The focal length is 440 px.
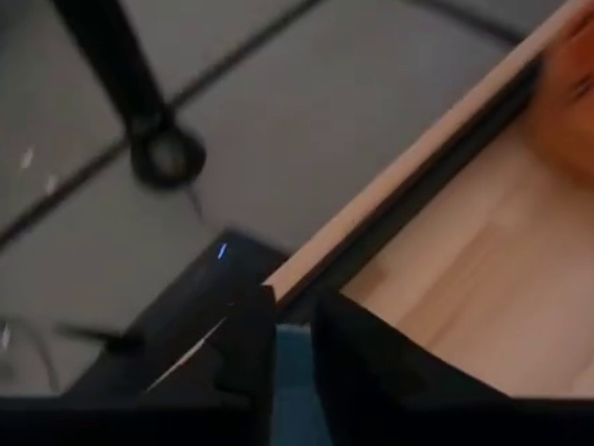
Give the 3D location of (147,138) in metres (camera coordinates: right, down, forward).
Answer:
(-0.446, -0.252, 1.278)

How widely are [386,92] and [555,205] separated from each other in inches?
48.37

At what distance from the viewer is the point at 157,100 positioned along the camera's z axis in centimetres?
120.1

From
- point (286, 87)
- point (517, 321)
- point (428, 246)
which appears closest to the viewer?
point (517, 321)

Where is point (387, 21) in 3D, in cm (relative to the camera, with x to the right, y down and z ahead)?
(32.1, -72.6, 163.5)

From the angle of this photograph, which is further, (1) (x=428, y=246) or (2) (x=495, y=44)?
(2) (x=495, y=44)

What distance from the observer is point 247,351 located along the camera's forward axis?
70 millimetres

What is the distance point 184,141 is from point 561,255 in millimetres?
1205

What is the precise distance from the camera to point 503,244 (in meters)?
0.310

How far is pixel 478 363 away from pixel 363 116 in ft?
4.055

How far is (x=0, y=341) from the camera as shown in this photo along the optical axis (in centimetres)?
113.7

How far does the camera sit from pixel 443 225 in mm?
319

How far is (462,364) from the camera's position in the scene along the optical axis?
275mm

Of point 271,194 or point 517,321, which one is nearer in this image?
point 517,321

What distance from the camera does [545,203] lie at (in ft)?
1.058

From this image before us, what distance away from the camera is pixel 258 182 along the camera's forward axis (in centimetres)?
133.3

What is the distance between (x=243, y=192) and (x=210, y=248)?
8.00 inches

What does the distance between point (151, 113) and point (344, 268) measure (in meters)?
1.062

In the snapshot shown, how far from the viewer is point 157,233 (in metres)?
1.270

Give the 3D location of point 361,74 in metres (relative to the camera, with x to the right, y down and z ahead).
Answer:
(0.212, -0.499, 1.519)

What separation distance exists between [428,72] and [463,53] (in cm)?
14.6

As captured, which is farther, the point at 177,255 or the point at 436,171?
the point at 177,255

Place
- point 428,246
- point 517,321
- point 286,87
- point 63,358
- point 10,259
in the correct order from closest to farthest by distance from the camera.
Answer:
point 517,321
point 428,246
point 63,358
point 10,259
point 286,87
